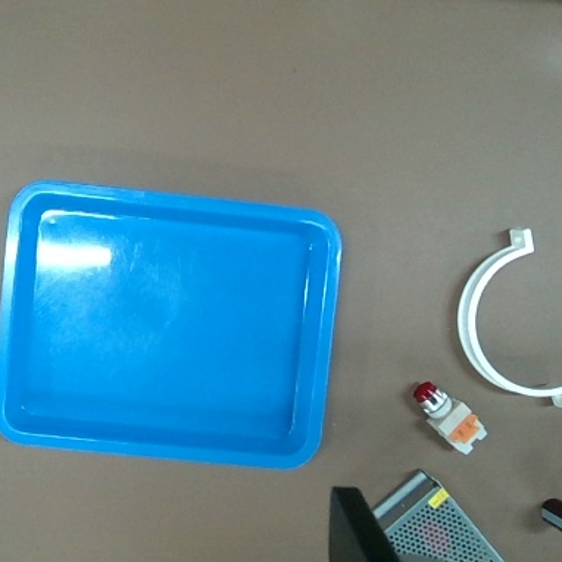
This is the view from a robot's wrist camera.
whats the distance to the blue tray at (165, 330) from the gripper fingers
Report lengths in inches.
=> 17.2
